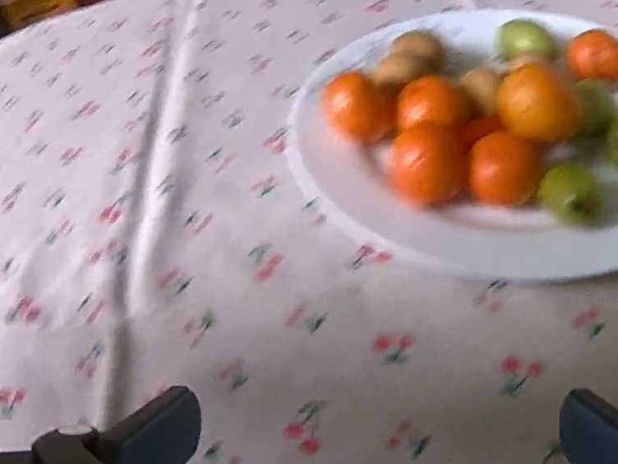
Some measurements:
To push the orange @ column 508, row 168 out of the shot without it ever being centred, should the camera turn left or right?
left
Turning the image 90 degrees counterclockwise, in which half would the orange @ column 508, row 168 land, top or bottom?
top
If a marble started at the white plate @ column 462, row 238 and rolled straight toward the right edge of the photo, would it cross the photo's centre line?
no
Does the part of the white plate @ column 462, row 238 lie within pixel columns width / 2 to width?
yes
